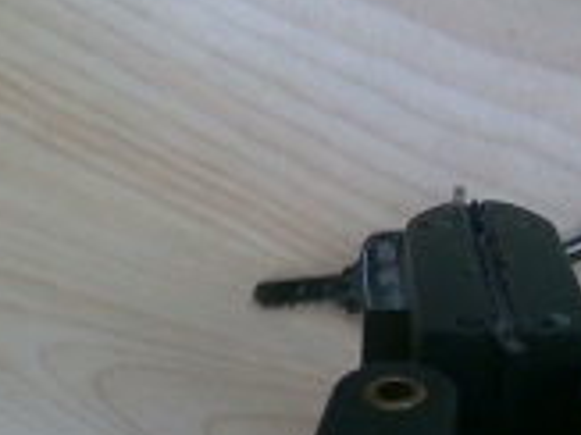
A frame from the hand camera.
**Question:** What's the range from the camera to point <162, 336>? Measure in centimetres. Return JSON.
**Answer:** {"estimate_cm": 19.1}

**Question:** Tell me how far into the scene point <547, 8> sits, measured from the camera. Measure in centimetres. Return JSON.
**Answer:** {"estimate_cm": 18.0}

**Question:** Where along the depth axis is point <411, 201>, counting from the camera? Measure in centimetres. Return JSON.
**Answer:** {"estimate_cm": 18.3}

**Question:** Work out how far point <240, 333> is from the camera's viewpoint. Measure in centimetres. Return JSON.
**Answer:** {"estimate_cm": 18.8}

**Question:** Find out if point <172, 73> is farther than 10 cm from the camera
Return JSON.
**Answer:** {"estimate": true}

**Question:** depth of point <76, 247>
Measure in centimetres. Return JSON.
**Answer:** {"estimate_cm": 19.7}

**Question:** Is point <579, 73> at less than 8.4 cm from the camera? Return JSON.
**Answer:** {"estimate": false}

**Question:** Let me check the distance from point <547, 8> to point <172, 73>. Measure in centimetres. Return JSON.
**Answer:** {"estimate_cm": 9.2}

